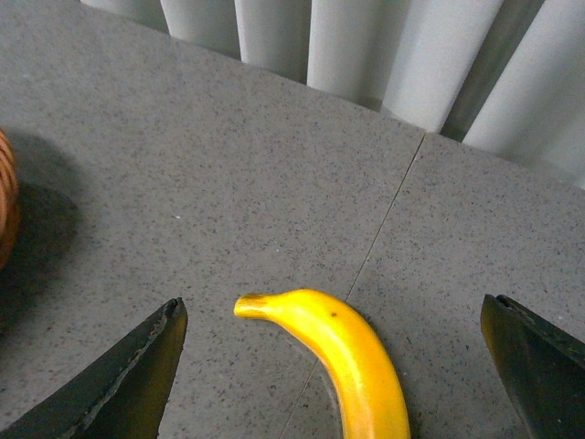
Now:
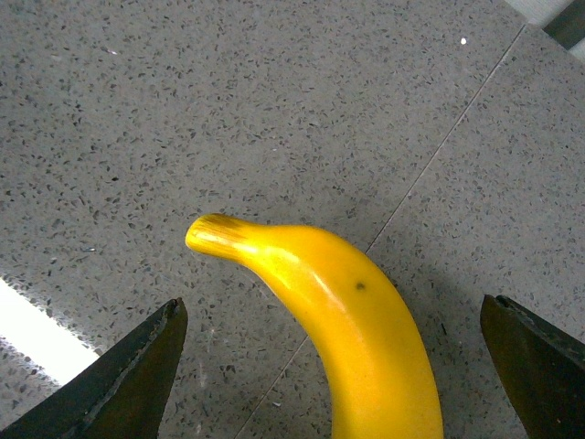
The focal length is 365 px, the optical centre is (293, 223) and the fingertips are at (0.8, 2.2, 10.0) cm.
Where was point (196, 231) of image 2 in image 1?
[239, 305]
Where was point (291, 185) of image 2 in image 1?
[291, 269]
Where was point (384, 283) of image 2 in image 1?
[349, 311]
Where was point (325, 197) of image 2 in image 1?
[313, 271]
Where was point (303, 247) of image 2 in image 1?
[299, 300]
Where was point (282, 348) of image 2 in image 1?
[302, 369]
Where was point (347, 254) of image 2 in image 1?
[326, 299]
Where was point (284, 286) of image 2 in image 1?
[293, 325]
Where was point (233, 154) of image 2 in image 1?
[253, 258]
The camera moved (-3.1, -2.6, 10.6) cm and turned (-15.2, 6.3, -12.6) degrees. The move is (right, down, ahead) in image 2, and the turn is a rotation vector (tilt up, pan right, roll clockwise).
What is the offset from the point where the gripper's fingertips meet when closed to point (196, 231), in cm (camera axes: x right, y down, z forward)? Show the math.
Same point in image 1: (239, 305)
Lens distortion: small
Without the rotation = (239, 305) rotated by (15.2, -6.3, 12.6) degrees = (193, 190)
Parallax in y = 190 - 231 = -41 px
Pixels from centre = 190 - 223 = -33 px
Depth = (focal length × move down - pixels from centre × move ahead) / parallax = (365 × (-2.6) - (-33) × 10.6) / (-41) = (-949 - (-349.8)) / (-41) = -599.2 / (-41) = 14.6 cm
Right of the camera = (x - centre x) × depth / focal length = (196 - 293) × 14.6 / 365 = -3.9 cm
Down from the camera = (y - centre y) × depth / focal length = (231 - 223) × 14.6 / 365 = 0.3 cm
Offset = (right, down, depth) - fingertips = (-3.9, 0.3, 14.6) - (0.8, 2.2, 10.0) = (-4.7, -1.9, 4.6) cm
Is that point where the fingertips would close? no
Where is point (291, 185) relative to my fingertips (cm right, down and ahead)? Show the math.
Same point in image 1: (291, 269)
Lens distortion: small
Without the rotation = (291, 269) rotated by (15.2, -6.3, 12.6) degrees = (251, 166)
Parallax in x = 251 - 291 = -40 px
Pixels from centre = 251 - 293 = -42 px
Depth = (focal length × move right - pixels from centre × move ahead) / parallax = (365 × (-3.1) - (-42) × 10.6) / (-40) = (-1131.5 - (-445.2)) / (-40) = -686.3 / (-40) = 17.2 cm
Right of the camera = (x - centre x) × depth / focal length = (291 - 293) × 17.2 / 365 = -0.1 cm
Down from the camera = (y - centre y) × depth / focal length = (185 - 223) × 17.2 / 365 = -1.8 cm
Offset = (right, down, depth) - fingertips = (-0.1, -1.8, 17.2) - (0.8, 2.2, 10.0) = (-0.9, -4.0, 7.2) cm
Is that point where the fingertips would close? no
